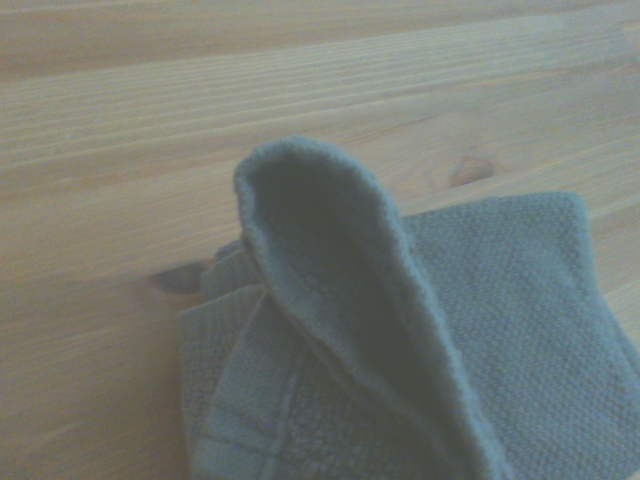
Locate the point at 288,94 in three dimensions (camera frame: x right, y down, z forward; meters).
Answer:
(-0.016, -0.084, 0.333)

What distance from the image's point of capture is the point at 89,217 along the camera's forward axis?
27.1cm

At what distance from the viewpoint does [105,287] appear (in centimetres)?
26.4

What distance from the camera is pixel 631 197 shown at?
16.36 inches

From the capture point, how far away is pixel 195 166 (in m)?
0.299

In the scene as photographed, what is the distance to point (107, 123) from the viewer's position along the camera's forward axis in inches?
11.34

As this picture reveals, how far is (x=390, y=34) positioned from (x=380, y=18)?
1.2 cm

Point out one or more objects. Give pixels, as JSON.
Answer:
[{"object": "towel", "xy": [519, 329]}]

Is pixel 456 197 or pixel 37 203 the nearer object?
pixel 37 203

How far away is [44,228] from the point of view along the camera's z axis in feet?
0.862

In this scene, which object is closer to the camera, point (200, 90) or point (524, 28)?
point (200, 90)

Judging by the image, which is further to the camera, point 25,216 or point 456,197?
point 456,197

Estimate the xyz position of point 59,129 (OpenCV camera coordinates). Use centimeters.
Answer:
(-11.7, -5.4, 27.8)

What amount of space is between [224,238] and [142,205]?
41 mm

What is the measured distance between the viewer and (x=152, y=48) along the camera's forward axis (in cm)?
31.0

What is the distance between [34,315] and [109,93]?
11.2 centimetres

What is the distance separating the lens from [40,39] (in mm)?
289

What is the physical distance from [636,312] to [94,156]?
1.086ft
